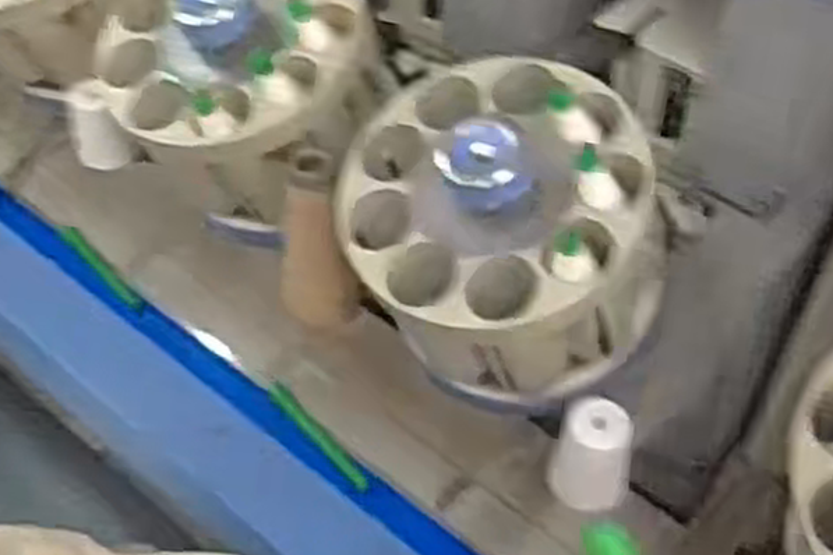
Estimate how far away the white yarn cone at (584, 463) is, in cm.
85.3
